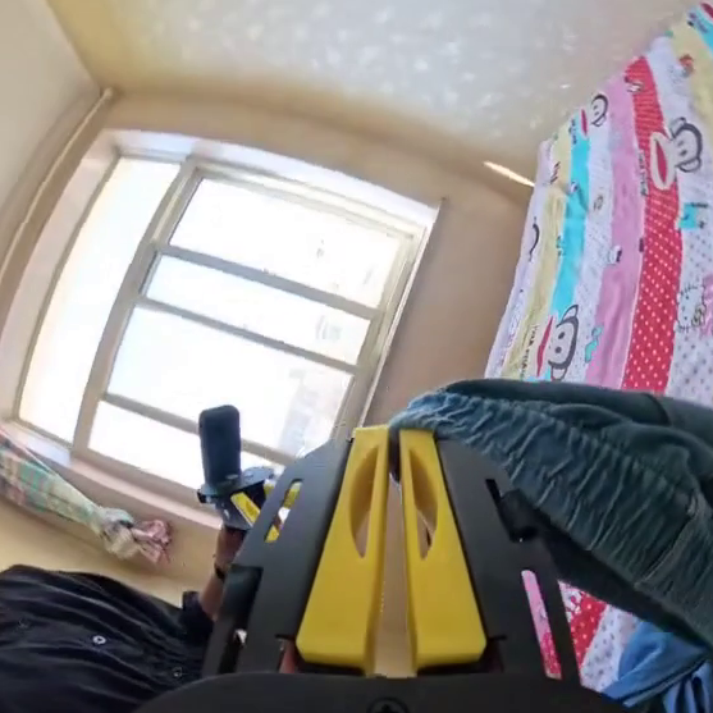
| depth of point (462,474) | 9.0 centimeters. |
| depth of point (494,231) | 145.9 centimeters. |
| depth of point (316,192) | 167.7 centimeters. |
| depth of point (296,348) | 157.5 centimeters. |
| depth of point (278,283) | 162.7 centimeters. |
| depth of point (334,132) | 152.7 centimeters. |
